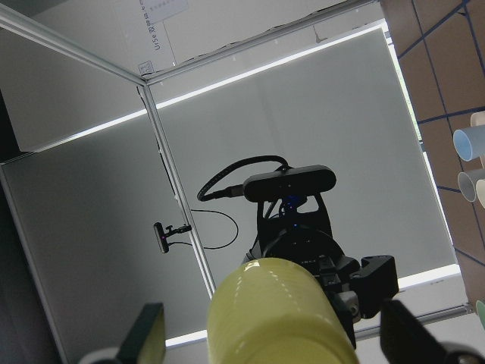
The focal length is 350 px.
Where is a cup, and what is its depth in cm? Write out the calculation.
Position in the image: (468, 140)
Edges: (469, 127), (469, 161)
Span in pixels = 161 − 127 = 34 px
True span ≈ 7.6 cm
Depth = focal length × true span ÷ span in pixels = 350 × 7.6 ÷ 34 = 78.2 cm
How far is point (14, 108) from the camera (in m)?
2.768
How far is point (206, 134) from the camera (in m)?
2.605
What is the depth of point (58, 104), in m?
2.702
